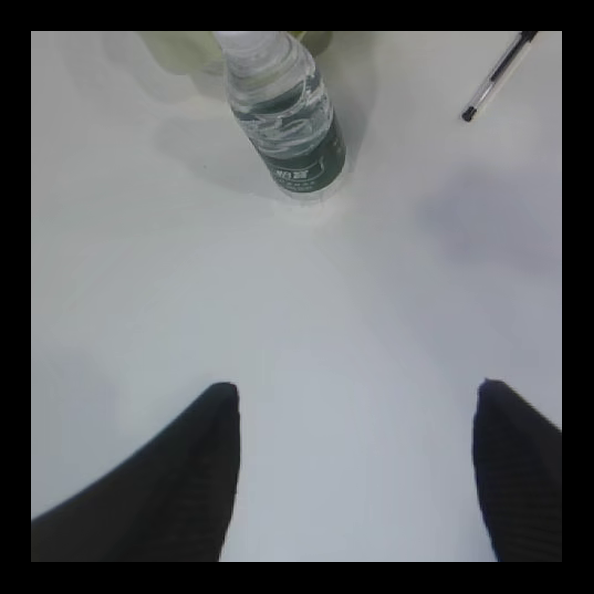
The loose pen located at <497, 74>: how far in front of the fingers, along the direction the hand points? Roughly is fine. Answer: 14 in
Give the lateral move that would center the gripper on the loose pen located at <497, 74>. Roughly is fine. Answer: right by 4 in
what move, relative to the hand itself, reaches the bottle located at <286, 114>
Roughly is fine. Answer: left by 1 in, up by 2 in, forward by 9 in
